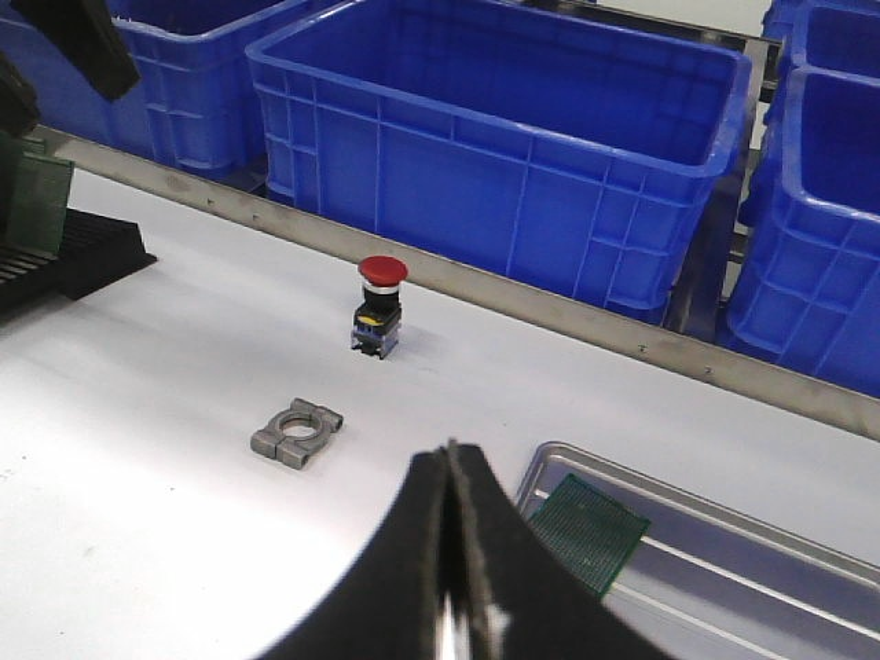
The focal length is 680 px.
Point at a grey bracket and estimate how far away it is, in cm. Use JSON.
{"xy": [270, 440], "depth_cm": 43.6}
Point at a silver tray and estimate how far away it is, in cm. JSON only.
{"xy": [717, 585], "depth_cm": 40.4}
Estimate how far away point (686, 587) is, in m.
0.40
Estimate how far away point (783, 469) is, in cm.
50.5
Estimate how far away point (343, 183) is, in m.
0.65
